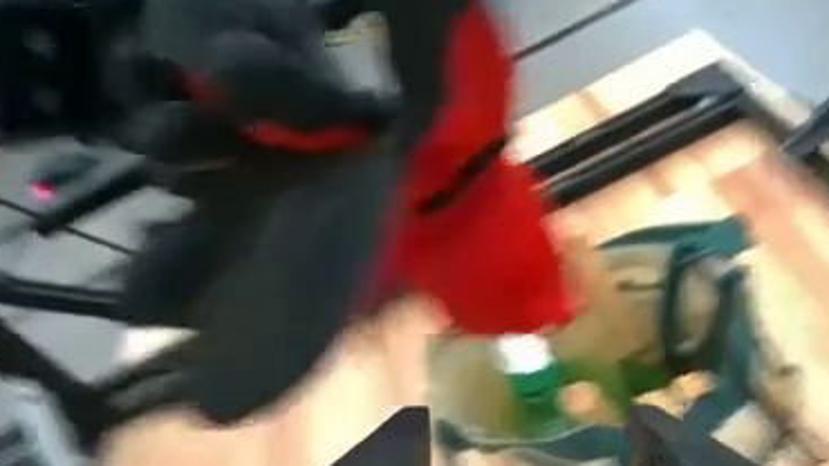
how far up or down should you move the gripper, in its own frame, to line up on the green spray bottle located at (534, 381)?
down: 5.2 inches
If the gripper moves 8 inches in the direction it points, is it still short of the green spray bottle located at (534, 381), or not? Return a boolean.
true
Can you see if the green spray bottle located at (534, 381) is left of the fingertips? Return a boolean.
false
